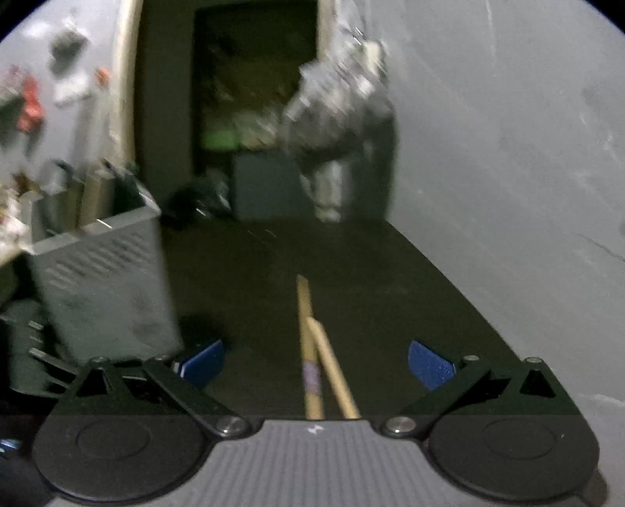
farthest of the spot at pixel [515, 330] and the spot at pixel [185, 105] ... spot at pixel [185, 105]
camera-to-spot at pixel [502, 273] distance (inches) ... 13.0
depth of the spot at pixel [409, 268] (inches) ... 18.2
range offset the spot at pixel [339, 227] behind the spot at pixel [463, 75] (inches) ... 13.0
